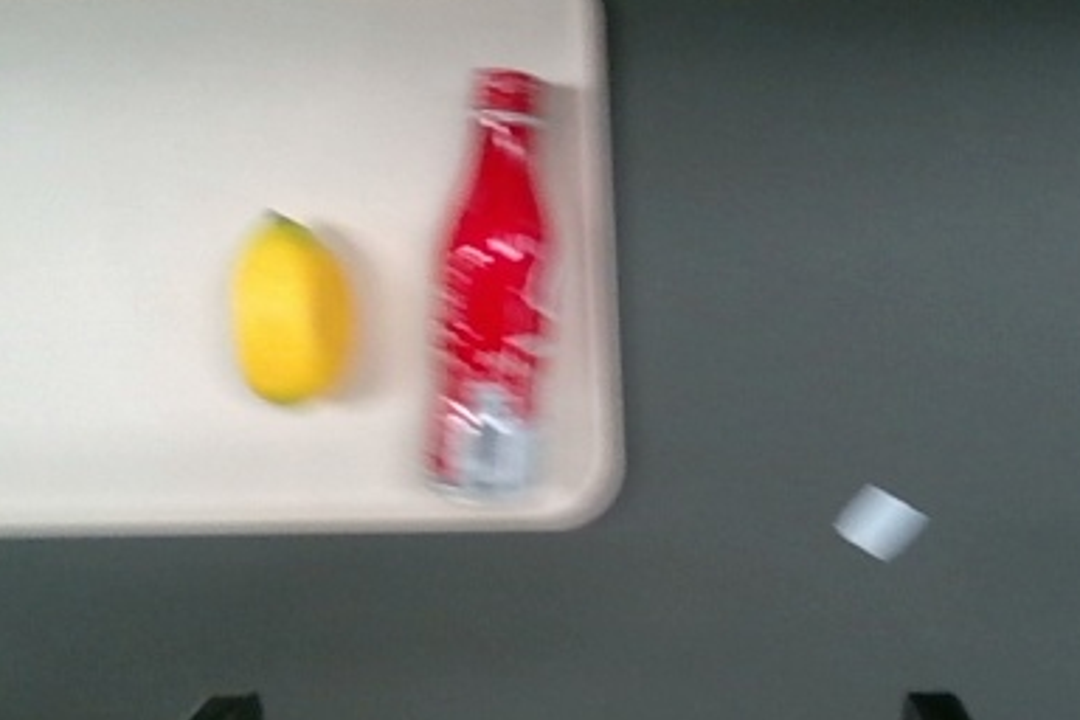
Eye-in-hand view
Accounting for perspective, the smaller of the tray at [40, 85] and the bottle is the bottle.
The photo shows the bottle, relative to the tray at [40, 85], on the right.
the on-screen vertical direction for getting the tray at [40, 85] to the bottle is down
